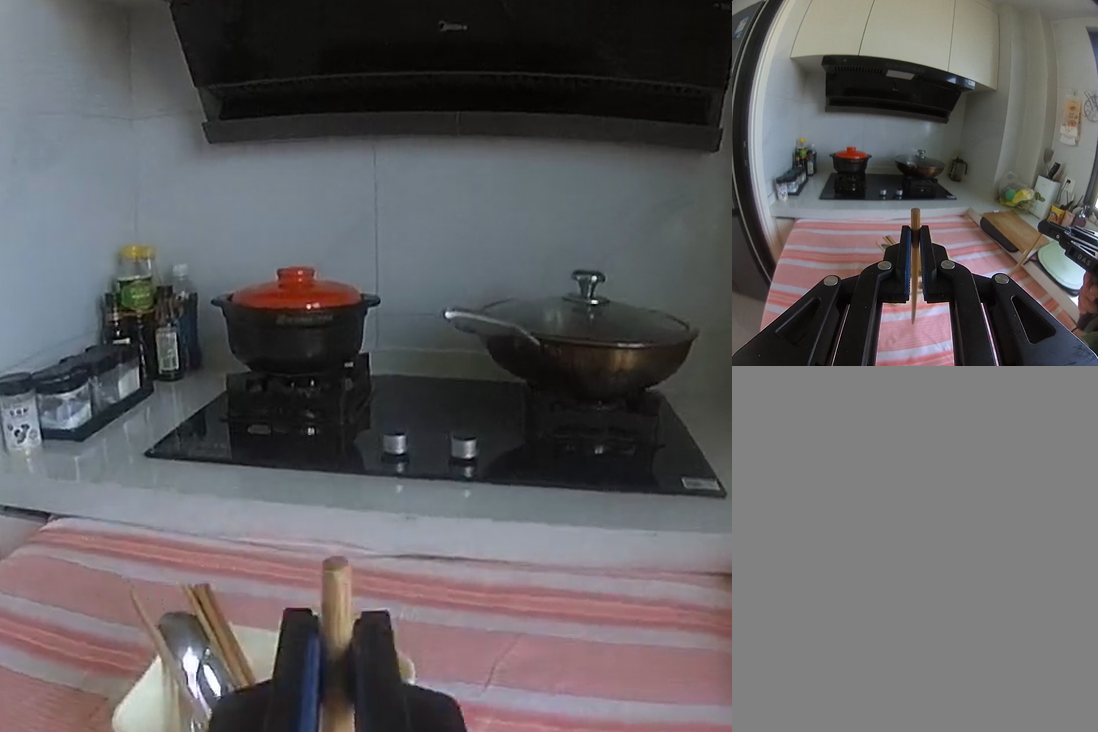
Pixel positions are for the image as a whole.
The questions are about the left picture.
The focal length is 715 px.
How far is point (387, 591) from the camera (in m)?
0.73
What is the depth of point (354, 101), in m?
1.10
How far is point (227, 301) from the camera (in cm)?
105.1
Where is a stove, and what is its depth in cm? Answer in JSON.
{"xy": [436, 438], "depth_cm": 98.2}
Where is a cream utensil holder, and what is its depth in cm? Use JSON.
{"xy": [153, 721], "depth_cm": 41.3}
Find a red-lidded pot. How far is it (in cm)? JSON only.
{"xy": [297, 322], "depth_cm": 99.6}
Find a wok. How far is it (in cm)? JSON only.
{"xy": [575, 347], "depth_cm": 84.6}
